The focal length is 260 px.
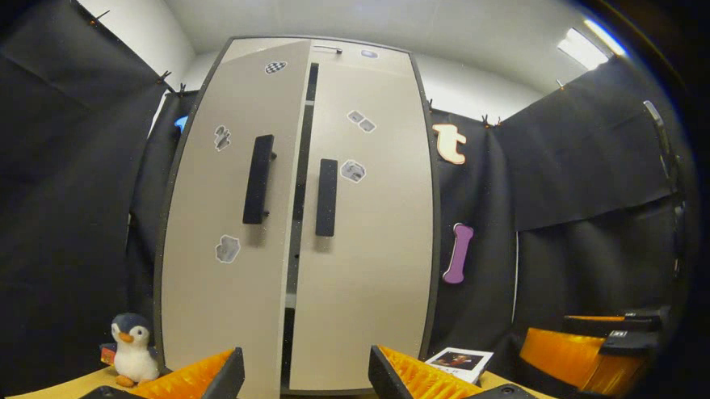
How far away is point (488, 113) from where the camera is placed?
1.322 metres

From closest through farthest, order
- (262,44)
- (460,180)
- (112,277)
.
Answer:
(262,44)
(112,277)
(460,180)

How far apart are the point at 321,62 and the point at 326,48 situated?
0.081 m

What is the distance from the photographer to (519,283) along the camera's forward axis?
1.017 meters

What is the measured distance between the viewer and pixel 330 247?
1.372ft

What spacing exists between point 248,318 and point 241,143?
345 mm

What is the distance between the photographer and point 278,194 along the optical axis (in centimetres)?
39.0

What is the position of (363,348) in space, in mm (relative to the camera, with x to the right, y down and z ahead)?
(24, 293, 391)

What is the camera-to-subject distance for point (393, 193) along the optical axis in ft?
1.537

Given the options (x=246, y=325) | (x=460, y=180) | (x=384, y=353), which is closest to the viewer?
(x=384, y=353)

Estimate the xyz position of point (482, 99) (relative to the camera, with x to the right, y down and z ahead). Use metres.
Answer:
(0.882, -0.794, 1.497)

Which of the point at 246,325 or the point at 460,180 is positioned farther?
the point at 460,180

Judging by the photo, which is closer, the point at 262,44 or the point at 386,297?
the point at 386,297

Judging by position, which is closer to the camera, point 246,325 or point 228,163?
point 246,325

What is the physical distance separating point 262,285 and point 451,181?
1018 mm

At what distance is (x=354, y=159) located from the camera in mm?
469

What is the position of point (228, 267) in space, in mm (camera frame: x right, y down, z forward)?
(-198, 119, 366)

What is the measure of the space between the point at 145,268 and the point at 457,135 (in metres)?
1.629

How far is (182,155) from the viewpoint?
43.7 cm

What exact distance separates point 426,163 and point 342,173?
175 mm

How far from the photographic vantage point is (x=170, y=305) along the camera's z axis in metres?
0.355

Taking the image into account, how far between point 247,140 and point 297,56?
279 millimetres

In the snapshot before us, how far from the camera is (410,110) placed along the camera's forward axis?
54.1 cm
